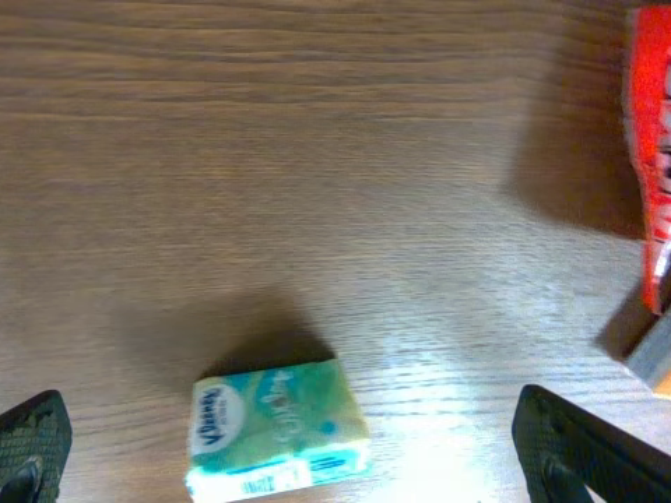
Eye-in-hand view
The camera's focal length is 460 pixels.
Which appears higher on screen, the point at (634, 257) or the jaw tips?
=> the point at (634, 257)
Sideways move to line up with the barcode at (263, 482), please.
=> 1.2 cm to the left
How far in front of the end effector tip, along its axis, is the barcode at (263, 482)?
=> ~5.2 cm
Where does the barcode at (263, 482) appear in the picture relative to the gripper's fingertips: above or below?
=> below
